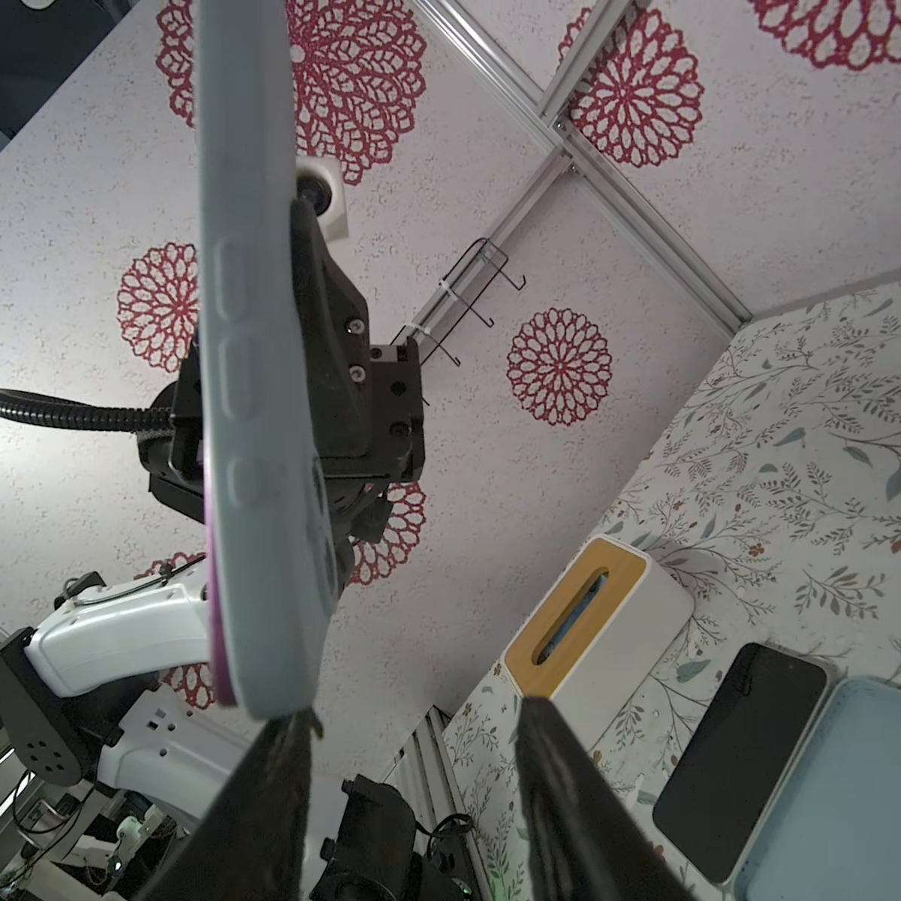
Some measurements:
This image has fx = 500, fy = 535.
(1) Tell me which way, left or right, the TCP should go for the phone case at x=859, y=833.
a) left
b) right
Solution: b)
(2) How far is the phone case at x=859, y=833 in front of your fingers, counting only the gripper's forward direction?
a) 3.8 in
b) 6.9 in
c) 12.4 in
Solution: a)
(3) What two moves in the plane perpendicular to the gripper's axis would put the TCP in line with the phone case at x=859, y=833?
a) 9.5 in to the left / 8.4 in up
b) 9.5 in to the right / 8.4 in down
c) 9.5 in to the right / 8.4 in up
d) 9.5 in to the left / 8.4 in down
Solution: b)
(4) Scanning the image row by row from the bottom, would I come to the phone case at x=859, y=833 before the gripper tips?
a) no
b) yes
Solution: b)
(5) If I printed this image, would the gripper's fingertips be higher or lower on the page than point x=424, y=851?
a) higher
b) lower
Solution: a)
